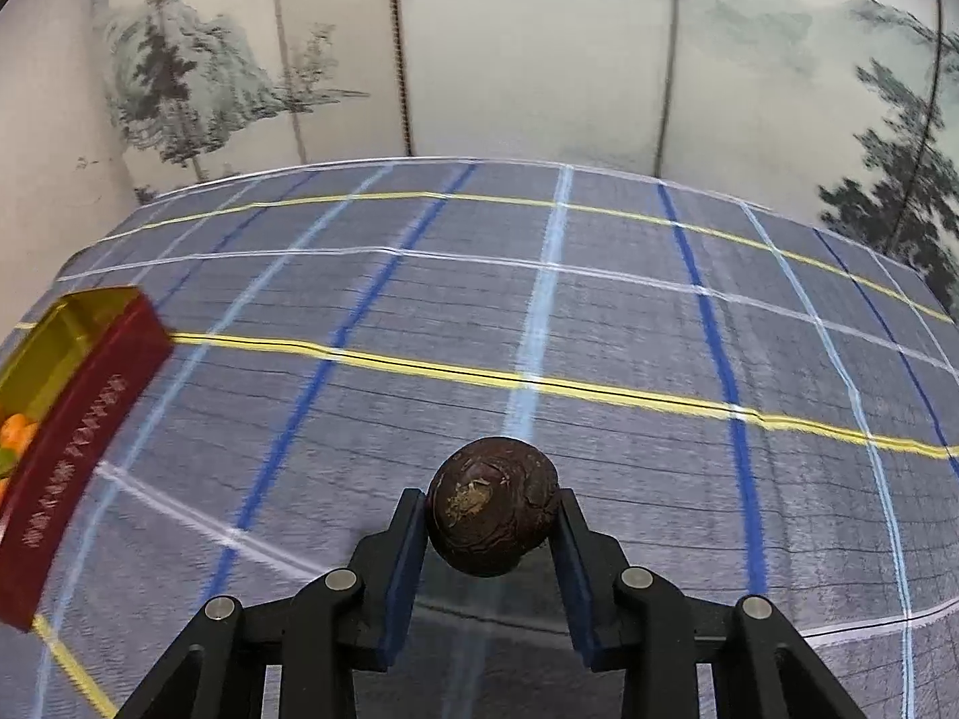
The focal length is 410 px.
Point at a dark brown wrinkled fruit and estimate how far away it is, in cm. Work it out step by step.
Location: (491, 500)
Edge pixels: (437, 552), (544, 455)
Apparent span = sqrt((544 - 437)^2 + (552 - 455)^2) = 144 px
Actual span ≈ 3.9 cm
Depth = focal length * actual span / apparent span = 410 * 3.9 / 144 = 11.1 cm
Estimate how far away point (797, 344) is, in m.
0.210
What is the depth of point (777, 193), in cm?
54.2
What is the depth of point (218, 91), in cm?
81.0
